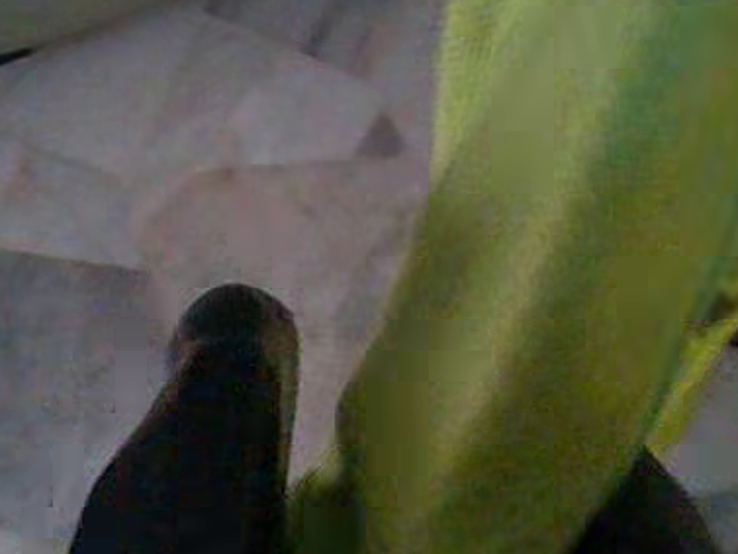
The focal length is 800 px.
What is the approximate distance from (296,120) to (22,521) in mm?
503

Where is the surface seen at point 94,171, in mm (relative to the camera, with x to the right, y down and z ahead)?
(-313, -120, 883)

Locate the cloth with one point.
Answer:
(617, 114)

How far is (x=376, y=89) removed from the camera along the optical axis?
83.9 cm

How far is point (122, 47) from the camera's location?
923mm

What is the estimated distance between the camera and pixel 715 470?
65.5cm

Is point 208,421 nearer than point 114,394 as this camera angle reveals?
Yes

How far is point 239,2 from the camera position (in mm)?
905

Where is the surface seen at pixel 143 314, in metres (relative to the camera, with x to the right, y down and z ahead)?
(-0.238, 0.039, 0.819)

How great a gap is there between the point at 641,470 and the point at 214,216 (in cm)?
79.5

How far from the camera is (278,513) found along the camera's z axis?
0.062 metres

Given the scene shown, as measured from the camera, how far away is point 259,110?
85.9 cm

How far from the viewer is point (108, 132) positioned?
89.5 centimetres

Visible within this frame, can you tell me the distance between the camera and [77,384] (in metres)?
0.811

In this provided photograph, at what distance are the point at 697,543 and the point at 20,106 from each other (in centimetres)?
100.9

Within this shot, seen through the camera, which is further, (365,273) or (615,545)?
(365,273)

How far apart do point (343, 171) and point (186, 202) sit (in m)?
0.174

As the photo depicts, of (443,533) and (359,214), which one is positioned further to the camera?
(359,214)
